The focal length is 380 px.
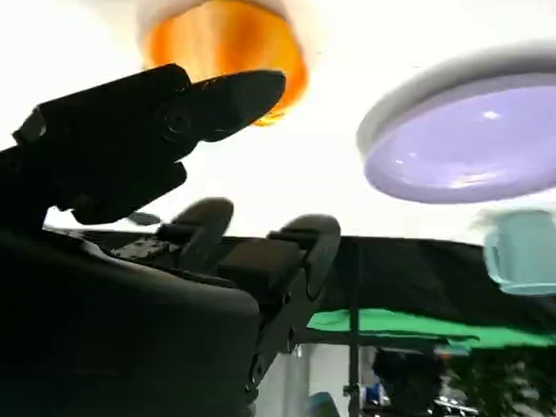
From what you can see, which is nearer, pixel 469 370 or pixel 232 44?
pixel 232 44

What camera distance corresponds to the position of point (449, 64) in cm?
24.5

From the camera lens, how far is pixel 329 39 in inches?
8.83

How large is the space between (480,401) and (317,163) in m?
4.294

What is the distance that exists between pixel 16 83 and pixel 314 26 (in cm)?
21.1

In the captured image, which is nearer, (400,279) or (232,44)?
(232,44)

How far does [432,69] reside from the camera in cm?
24.8

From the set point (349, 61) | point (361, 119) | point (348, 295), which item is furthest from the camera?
point (348, 295)

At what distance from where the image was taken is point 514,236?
48.3 centimetres

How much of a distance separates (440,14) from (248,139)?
17.8cm

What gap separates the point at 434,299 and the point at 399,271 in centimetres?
11.6

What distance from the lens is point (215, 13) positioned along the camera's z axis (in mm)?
195

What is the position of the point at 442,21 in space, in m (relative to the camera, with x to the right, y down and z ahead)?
(0.092, -0.105, 0.213)

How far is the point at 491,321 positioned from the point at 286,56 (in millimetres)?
979

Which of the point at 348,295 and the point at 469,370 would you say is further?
the point at 469,370

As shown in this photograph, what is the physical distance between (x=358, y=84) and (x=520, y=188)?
0.226 metres

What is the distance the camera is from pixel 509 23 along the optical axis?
0.214 m

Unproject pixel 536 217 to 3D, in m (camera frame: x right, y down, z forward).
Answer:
(0.330, 0.011, 0.482)

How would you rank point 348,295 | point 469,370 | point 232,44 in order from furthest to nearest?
point 469,370 > point 348,295 > point 232,44

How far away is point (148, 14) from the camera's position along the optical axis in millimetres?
204

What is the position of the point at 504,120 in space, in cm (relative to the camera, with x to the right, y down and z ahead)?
(18.0, -7.0, 30.1)

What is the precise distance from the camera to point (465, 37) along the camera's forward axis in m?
0.224

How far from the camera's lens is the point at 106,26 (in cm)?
21.1
